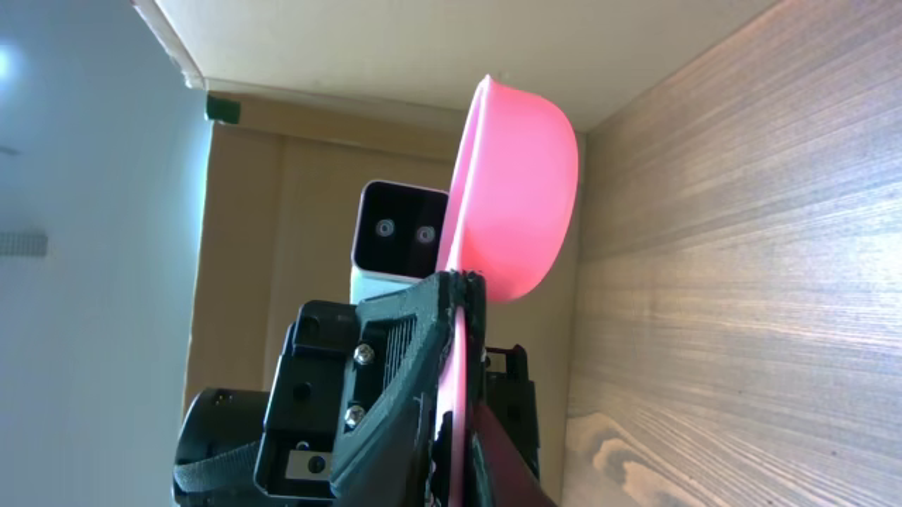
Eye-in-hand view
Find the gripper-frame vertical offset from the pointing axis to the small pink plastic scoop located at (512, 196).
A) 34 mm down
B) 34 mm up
B) 34 mm up
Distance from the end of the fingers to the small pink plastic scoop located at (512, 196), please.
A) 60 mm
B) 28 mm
A) 60 mm
